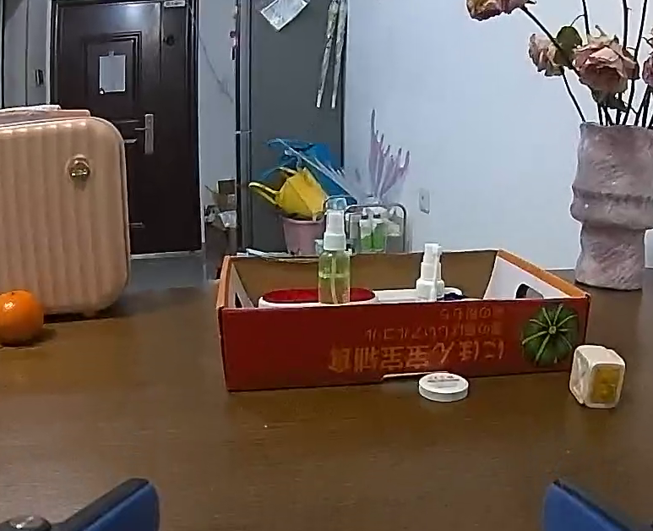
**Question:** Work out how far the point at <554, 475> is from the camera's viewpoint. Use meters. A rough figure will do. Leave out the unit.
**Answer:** 0.36

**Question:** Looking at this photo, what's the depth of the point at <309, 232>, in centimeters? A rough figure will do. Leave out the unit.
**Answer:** 284

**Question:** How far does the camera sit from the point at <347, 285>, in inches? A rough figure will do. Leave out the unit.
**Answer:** 25

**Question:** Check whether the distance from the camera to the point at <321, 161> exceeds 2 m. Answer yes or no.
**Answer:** Yes

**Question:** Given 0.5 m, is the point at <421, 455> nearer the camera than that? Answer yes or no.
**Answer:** Yes

